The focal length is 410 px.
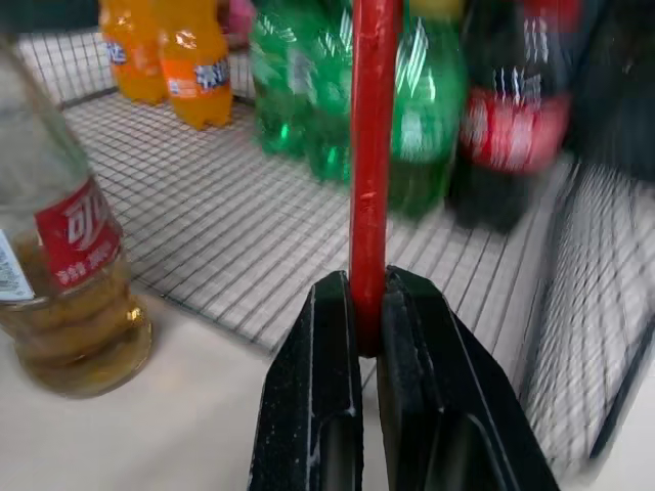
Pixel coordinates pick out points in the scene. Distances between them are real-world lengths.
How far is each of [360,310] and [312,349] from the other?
21 millimetres

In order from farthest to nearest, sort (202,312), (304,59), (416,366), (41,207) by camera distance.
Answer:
(304,59) > (202,312) > (41,207) > (416,366)

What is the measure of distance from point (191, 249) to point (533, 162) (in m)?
0.237

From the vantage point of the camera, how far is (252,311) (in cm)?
23.5

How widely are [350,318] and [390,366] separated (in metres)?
0.012

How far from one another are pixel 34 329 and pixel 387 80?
0.171m

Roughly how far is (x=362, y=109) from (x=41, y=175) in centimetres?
11.8

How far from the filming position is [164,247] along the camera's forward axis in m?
0.271

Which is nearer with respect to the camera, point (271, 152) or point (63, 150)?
point (63, 150)

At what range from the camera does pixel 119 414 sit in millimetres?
190

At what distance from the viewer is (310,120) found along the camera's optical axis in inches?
12.54

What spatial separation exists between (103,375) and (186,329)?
0.156 ft

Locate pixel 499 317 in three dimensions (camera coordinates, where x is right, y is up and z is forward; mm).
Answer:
(103, -43, 233)

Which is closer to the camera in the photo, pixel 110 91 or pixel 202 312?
pixel 202 312

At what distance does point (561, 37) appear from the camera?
229mm

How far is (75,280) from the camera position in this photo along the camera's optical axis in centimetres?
15.7

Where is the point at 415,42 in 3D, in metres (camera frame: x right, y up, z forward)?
(0.055, 0.121, 0.238)

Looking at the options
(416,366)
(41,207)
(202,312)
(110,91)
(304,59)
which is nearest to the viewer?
(416,366)

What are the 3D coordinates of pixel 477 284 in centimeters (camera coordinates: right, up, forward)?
(9.8, -2.5, 25.4)

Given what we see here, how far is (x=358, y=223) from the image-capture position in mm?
81

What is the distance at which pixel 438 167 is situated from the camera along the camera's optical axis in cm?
27.3

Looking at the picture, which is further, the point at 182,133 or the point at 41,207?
the point at 182,133

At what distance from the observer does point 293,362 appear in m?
0.067
